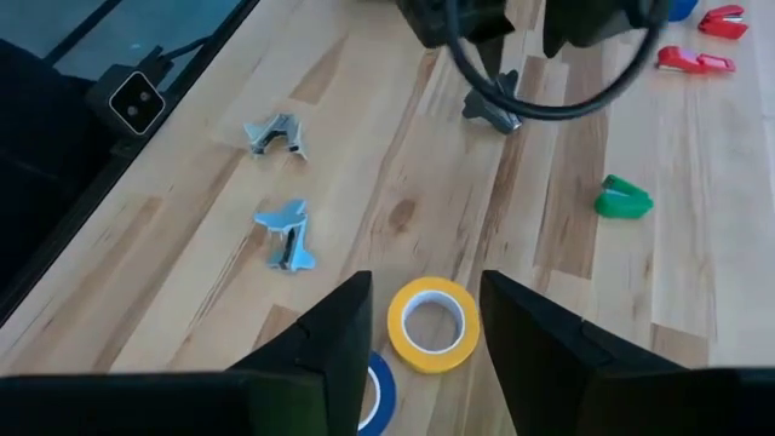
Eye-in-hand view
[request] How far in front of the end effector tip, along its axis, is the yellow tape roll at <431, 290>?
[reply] 5.6in.
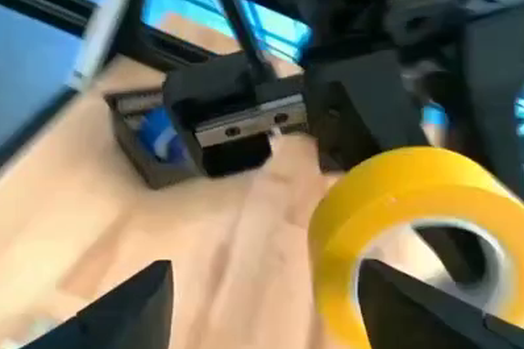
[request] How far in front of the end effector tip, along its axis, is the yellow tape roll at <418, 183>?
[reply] 0.5in.
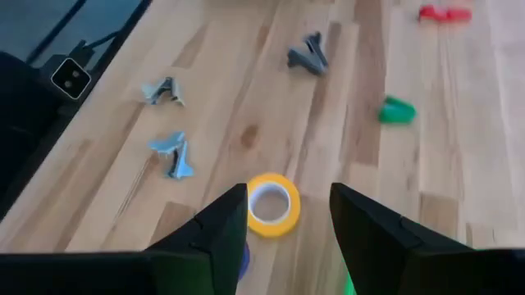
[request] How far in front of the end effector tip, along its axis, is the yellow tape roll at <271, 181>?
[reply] 5.9in.
